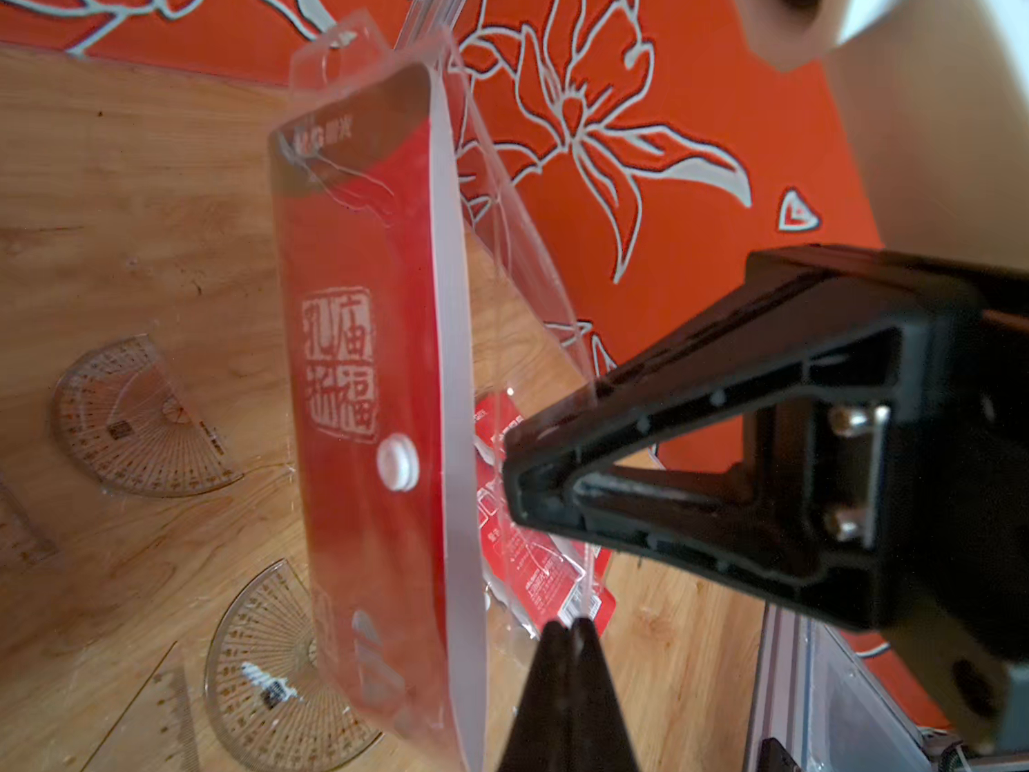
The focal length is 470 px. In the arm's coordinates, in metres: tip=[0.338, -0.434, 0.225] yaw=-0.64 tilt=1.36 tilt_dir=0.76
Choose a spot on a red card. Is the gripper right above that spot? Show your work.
Red card: pixel (363, 409)
Where the gripper would land: (471, 693)
Offset right in the image ≈ -0.052 m
Offset up in the image ≈ 0.045 m
Image right, in the arm's axes = (cos(yaw), sin(yaw)) = (cos(-0.64), sin(-0.64)) = (0.802, -0.597)
Image up, in the arm's axes = (-sin(yaw), cos(yaw)) = (0.597, 0.802)
Move = offset right × image right + offset up × image up = -0.052 × (0.802, -0.597) + 0.045 × (0.597, 0.802) = (-0.015, 0.067) m
Target = tip + move = (0.338, -0.434) + (-0.015, 0.067) = (0.323, -0.367) m
Distance to move = √((-0.015)² + 0.067²) = 0.069 m
Lined up (within 0.02 m)? 0.069 ≥ 0.02, so no
